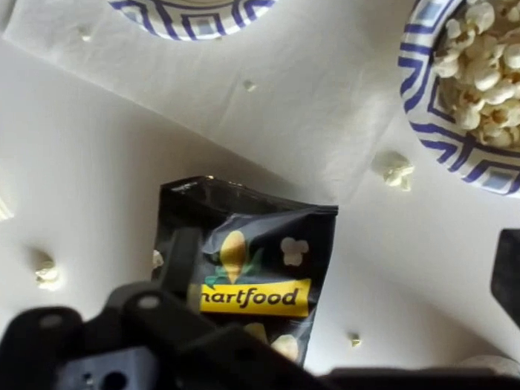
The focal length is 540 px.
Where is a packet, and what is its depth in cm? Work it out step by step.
Pixel: (244, 240)
Edges: (155, 247), (321, 286)
Size in pixels = sqrt((321 - 155)^2 + (286 - 247)^2) = 171 px
Real size: about 11.3 cm
Distance from the camera = focal length * real size / size in pixels = 540 * 11.3 / 171 = 35.7 cm
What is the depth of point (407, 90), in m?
0.31
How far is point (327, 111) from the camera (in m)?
0.35
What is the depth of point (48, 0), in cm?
39.3
